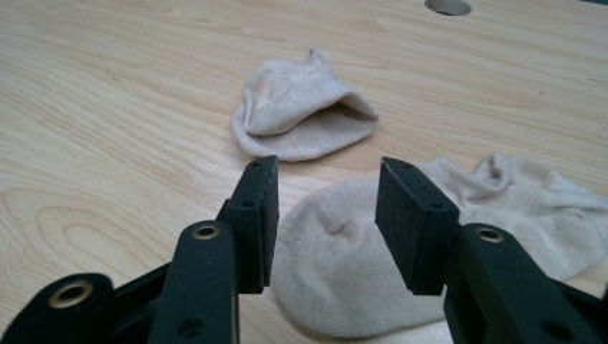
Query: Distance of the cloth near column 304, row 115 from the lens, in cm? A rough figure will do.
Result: 19 centimetres
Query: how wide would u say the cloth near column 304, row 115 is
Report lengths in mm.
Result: 73 millimetres
